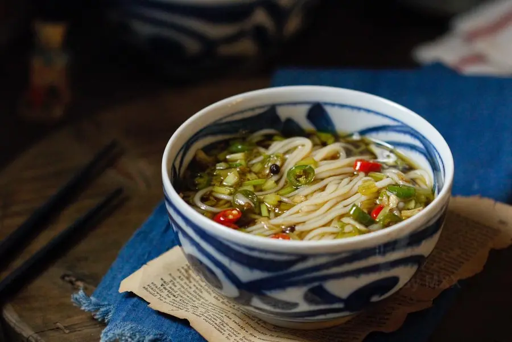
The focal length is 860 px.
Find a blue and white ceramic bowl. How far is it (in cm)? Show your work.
Pixel: (308, 264)
Endpoints: (176, 229), (451, 186)
Apparent span = sqrt((451 - 176)^2 + (229 - 186)^2) = 278 px
Actual span ≈ 15.2 cm
Distance = focal length * actual span / apparent span = 860 * 15.2 / 278 = 47.0 cm
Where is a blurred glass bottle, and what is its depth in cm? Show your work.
Pixel: (47, 74)
Endpoints: (44, 121), (52, 21)
Apparent span = sqrt((52 - 44)^2 + (121 - 21)^2) = 100 px
Actual span ≈ 9.4 cm
Distance = focal length * actual span / apparent span = 860 * 9.4 / 100 = 80.8 cm
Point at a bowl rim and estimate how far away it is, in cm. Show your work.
Pixel: (309, 244)
Endpoints: (164, 180), (450, 194)
Apparent span = sqrt((450 - 164)^2 + (194 - 180)^2) = 286 px
Actual span ≈ 15.0 cm
Distance = focal length * actual span / apparent span = 860 * 15.0 / 286 = 45.1 cm
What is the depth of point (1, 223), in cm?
60.1
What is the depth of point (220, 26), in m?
0.773
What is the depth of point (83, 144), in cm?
69.9
